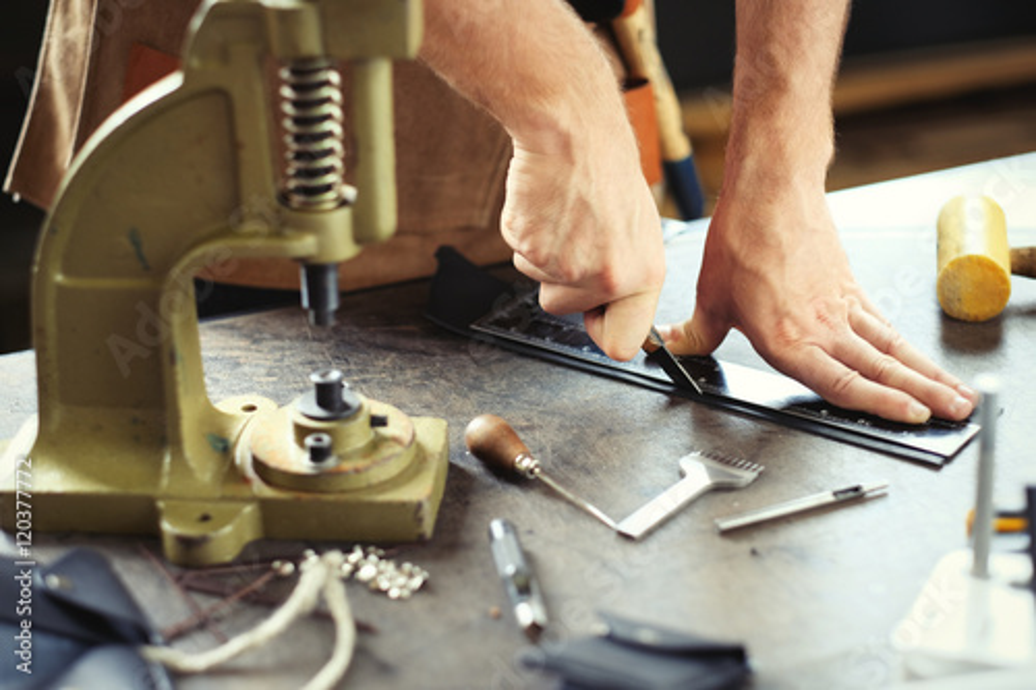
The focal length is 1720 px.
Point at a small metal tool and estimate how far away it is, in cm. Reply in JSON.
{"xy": [800, 506], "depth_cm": 95.8}
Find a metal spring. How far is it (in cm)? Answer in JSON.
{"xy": [313, 135], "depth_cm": 87.9}
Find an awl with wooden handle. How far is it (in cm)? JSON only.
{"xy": [516, 458], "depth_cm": 98.8}
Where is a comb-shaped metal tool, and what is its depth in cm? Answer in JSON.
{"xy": [691, 490], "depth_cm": 97.4}
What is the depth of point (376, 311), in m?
1.217
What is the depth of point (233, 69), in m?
0.885
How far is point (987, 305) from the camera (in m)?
1.188
